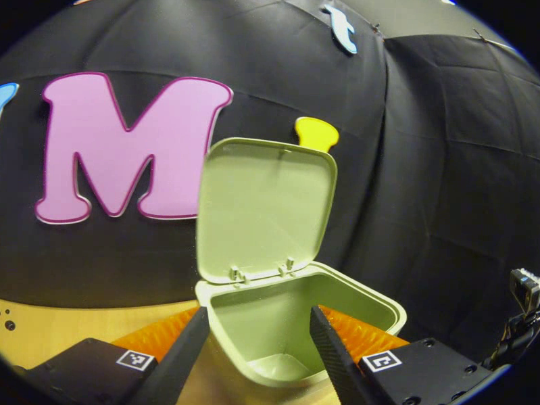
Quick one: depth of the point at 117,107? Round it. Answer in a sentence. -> The point at 117,107 sits 0.26 m from the camera.
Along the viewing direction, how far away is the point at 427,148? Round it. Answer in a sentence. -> Along the camera's viewing axis, the point at 427,148 is 0.49 m out.
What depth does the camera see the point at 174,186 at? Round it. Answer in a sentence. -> The point at 174,186 appears at a camera distance of 0.36 m.
